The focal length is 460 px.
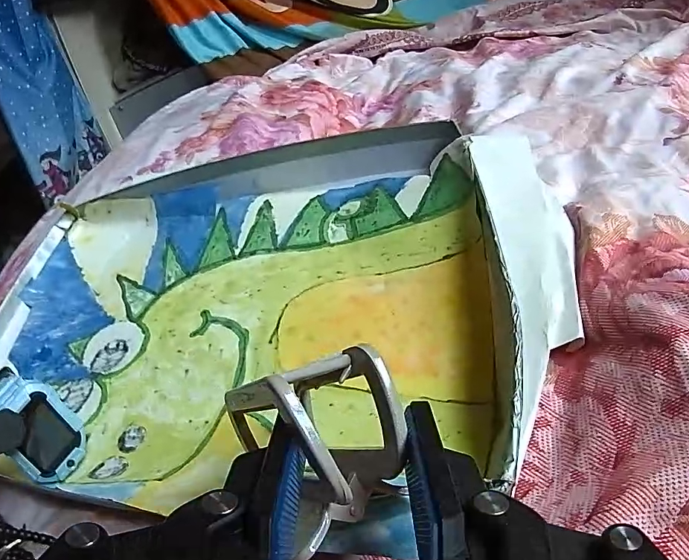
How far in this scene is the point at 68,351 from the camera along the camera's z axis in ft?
0.910

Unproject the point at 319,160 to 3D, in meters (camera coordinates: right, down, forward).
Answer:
(-0.018, -0.086, 0.321)

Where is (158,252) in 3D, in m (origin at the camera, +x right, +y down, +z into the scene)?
(-0.142, -0.022, 0.329)

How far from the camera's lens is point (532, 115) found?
40.2cm

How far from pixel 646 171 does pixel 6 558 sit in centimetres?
46.7

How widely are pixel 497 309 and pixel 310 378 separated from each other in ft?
0.339

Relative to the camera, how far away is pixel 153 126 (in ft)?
2.001

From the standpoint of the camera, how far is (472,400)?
0.177 m

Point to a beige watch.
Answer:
(323,415)

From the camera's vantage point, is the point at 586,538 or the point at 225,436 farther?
the point at 225,436

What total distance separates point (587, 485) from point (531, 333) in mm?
64

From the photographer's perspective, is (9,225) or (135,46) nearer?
(9,225)

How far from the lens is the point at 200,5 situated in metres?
1.073

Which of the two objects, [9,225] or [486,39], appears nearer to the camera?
[486,39]

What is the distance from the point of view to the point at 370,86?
746mm

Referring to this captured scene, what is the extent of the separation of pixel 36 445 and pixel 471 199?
26.1 centimetres

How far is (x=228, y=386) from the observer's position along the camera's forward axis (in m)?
0.221

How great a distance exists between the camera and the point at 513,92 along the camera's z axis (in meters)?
0.498
